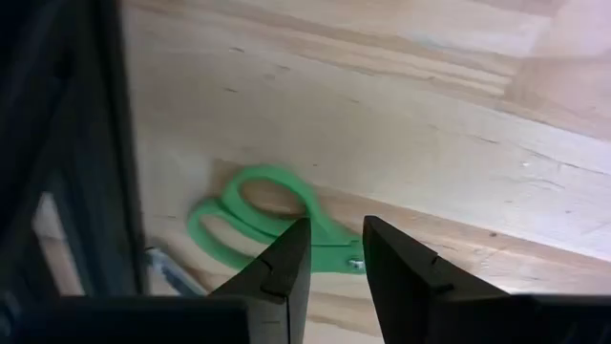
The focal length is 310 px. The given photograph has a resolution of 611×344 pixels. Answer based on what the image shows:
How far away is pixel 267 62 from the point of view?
0.316 ft

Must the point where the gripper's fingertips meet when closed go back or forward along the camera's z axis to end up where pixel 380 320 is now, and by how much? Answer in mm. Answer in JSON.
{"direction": "back", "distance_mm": 23}

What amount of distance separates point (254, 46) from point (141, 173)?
7.7 centimetres

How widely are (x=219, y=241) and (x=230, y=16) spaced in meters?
0.10

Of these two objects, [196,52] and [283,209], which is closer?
[196,52]

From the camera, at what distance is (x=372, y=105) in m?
0.10

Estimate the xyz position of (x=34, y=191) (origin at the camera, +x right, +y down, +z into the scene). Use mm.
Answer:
(-68, 4, 76)

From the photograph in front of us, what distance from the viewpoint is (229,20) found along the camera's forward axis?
9.1 centimetres

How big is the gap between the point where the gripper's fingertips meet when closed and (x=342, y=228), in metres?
0.02

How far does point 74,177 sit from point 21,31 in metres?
0.05

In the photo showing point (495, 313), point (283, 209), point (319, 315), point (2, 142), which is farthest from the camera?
point (319, 315)

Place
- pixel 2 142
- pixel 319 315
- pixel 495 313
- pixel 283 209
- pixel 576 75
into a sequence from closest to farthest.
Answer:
pixel 495 313 → pixel 2 142 → pixel 576 75 → pixel 283 209 → pixel 319 315

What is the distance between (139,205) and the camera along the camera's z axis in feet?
0.47

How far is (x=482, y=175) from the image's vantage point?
109 millimetres

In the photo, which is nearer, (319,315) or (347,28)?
(347,28)

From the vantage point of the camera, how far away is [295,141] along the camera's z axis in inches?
4.40

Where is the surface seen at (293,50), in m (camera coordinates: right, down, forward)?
(-0.004, -0.038, 0.093)

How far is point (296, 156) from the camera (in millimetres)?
115

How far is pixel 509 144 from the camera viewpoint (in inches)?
3.96

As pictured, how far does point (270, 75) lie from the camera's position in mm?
99

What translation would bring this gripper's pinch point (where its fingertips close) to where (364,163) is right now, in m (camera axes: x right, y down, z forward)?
(0.010, -0.023, 0.004)

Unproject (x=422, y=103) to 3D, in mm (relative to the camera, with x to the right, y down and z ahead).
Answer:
(36, -22, 97)

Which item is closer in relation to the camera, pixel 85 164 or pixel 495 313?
pixel 495 313

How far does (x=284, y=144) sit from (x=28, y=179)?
0.235 feet

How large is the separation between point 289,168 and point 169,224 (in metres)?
0.07

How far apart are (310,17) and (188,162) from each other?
7.3cm

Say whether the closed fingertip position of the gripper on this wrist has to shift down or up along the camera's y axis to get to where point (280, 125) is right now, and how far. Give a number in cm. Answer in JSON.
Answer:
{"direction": "up", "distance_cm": 3.6}
